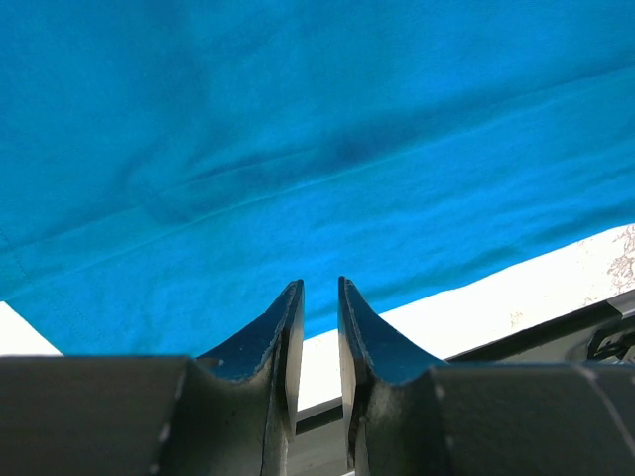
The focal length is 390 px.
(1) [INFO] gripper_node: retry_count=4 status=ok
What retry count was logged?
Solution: The logged retry count was 4.
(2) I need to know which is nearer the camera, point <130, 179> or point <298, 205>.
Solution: That's point <130, 179>.
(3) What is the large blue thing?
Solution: It is a piece of blue cloth.
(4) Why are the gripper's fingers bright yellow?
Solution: They aren't yellow; the gripper's fingers are black.
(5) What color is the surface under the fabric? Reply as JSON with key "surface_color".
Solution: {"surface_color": "white"}
